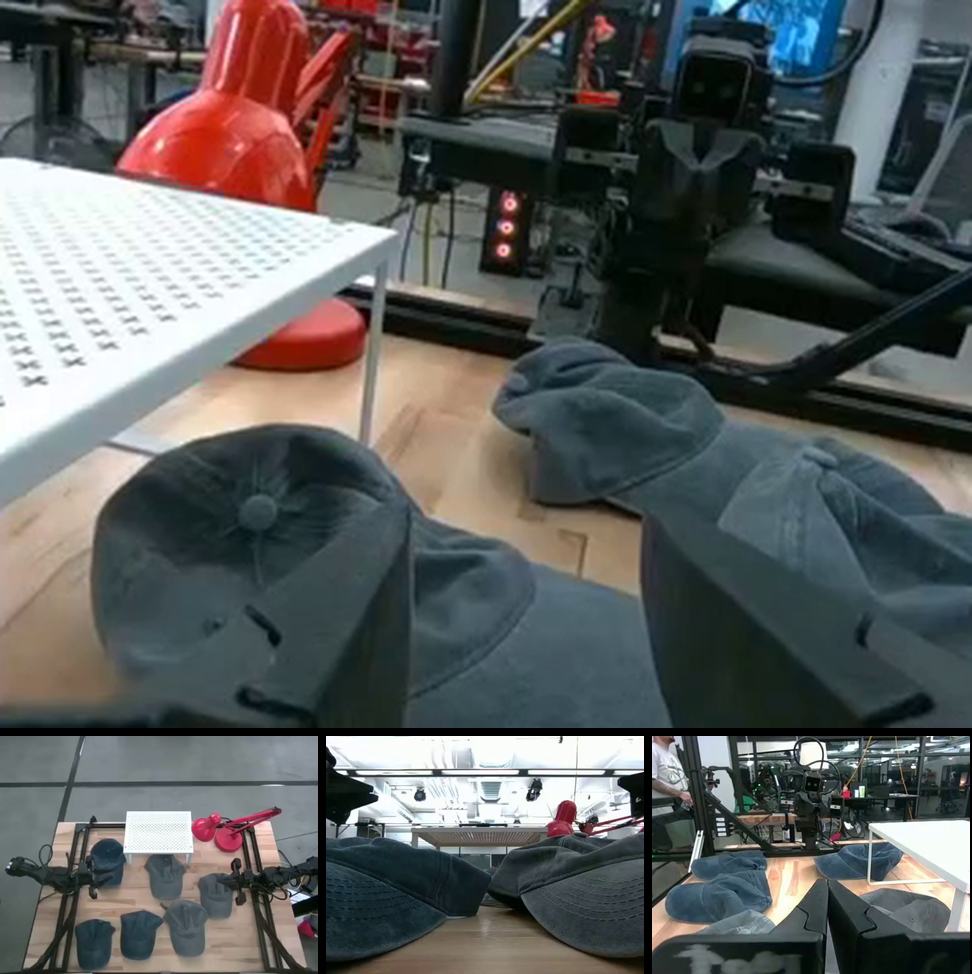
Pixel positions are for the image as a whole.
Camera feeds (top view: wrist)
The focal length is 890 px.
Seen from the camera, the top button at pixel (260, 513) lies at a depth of 0.400 m.
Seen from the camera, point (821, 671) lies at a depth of 0.066 m.
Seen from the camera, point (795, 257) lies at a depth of 1.036 m.
